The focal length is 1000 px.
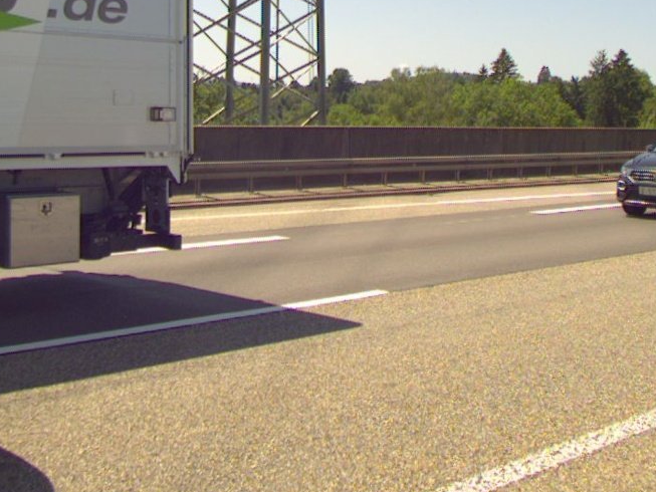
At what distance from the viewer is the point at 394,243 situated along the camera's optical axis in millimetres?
12773

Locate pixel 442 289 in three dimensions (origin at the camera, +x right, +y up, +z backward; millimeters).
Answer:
(1046, -372, -9448)

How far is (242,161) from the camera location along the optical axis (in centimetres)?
1916

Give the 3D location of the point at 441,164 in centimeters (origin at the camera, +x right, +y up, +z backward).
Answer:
(263, 186, -2353)

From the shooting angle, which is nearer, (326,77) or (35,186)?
(35,186)

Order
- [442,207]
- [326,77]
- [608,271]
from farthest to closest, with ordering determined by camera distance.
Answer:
[326,77]
[442,207]
[608,271]

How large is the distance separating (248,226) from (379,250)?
318 centimetres

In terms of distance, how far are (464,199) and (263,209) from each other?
15.3 ft

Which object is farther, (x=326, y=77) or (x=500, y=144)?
(x=326, y=77)

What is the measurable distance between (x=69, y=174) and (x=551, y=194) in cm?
1546

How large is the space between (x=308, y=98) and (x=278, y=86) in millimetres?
2400

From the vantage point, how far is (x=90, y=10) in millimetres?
7690

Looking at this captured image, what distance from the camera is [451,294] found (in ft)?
30.1

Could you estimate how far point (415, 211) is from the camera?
17501mm

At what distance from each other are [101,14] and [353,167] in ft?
45.4

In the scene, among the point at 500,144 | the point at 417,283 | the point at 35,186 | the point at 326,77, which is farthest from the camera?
the point at 326,77

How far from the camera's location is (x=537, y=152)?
28376mm

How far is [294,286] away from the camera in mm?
9443

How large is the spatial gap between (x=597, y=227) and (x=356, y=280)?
6.43 meters

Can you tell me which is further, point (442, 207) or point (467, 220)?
point (442, 207)

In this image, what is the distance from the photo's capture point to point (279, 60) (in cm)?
4939

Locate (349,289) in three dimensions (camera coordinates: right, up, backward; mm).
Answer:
(183, -374, -9325)

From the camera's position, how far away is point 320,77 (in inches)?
2103
